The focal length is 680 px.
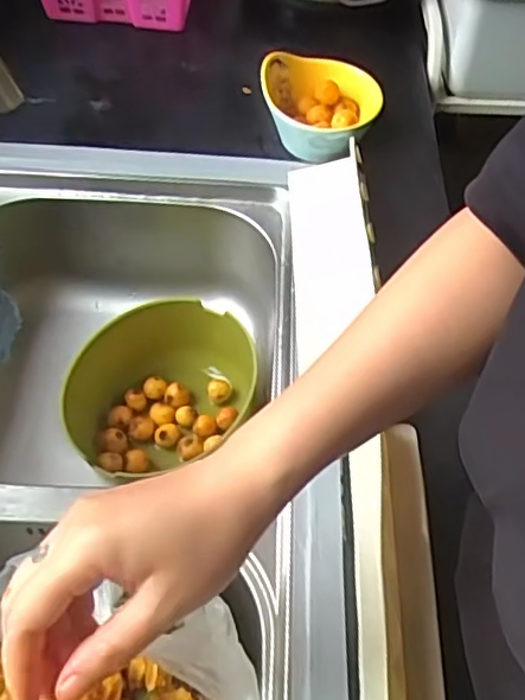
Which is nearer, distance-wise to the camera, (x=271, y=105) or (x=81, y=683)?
(x=81, y=683)

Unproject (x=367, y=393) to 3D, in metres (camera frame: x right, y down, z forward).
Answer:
(0.052, 0.021, 0.330)

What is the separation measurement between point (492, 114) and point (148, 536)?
78.6cm

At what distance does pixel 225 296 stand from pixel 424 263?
458 millimetres

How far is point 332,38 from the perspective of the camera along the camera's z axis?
0.917 meters

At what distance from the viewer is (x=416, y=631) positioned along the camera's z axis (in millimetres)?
459

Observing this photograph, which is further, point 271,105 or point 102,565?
point 271,105

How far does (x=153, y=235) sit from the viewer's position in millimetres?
759

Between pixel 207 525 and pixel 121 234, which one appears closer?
pixel 207 525

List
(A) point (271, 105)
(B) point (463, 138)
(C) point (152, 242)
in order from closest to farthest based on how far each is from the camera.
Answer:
(A) point (271, 105) → (C) point (152, 242) → (B) point (463, 138)

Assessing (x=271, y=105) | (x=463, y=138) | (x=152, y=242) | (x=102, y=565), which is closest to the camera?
(x=102, y=565)

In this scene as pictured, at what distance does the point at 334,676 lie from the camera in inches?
18.03

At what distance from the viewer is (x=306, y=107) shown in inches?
29.04

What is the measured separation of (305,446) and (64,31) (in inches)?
27.92

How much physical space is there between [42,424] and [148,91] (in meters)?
0.427

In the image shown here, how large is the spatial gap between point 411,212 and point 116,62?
1.278 feet

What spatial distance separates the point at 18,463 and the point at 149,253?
32.0 centimetres

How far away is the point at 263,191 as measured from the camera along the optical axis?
709mm

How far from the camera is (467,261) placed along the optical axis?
34.6 centimetres

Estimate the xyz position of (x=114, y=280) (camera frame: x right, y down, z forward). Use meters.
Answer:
(-0.175, -0.083, 0.810)

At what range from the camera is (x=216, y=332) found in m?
0.741

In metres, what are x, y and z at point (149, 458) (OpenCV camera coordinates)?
(-0.115, 0.111, 0.707)

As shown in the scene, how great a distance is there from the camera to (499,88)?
0.854 metres
